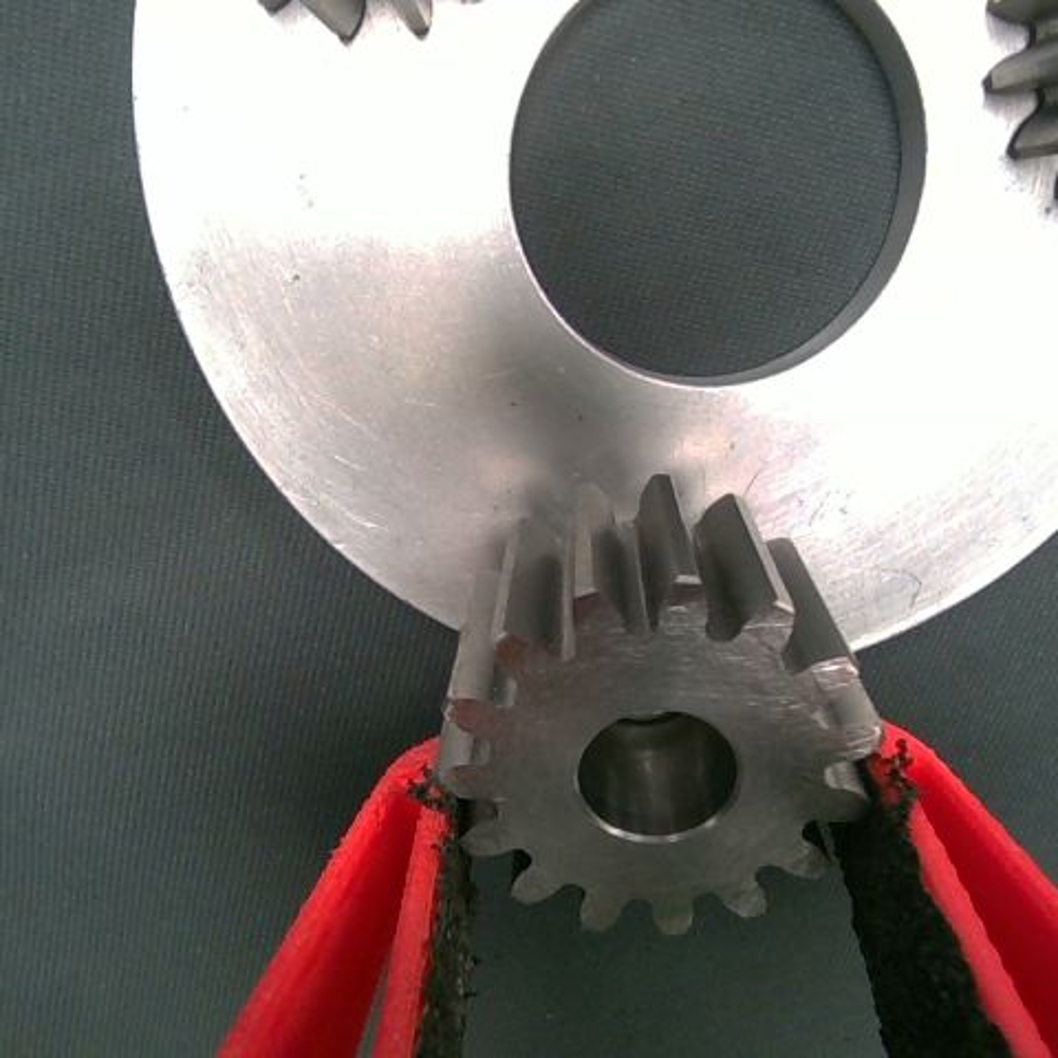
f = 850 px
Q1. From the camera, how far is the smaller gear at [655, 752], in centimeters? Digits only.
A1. 8.7

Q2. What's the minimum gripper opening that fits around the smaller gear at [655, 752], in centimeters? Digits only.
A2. 3.7

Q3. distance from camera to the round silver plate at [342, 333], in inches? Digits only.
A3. 4.1

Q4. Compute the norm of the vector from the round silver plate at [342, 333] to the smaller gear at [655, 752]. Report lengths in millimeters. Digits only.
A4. 62

